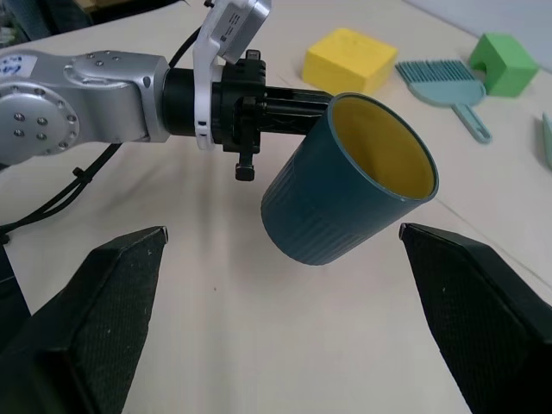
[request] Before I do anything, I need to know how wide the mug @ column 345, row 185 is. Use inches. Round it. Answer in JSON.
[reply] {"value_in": 3}
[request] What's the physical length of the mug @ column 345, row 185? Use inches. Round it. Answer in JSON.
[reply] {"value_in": 4}
